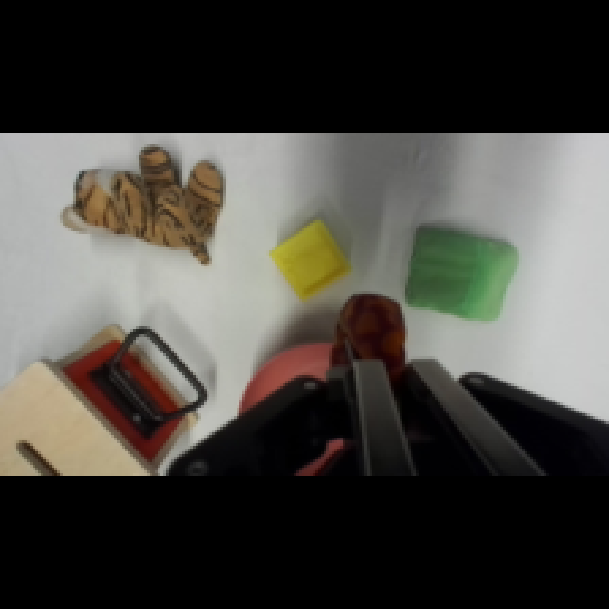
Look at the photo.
Operator: Would a robot that believes the yellow block at 311,256 is further left than the green block at 463,273 in this view be mistaken?
(A) yes
(B) no
Robot: B
Operator: A vertical line sweeps across the photo from right to left. Which does it reach last, the green block at 463,273 or the yellow block at 311,256?
(A) the yellow block
(B) the green block
Robot: A
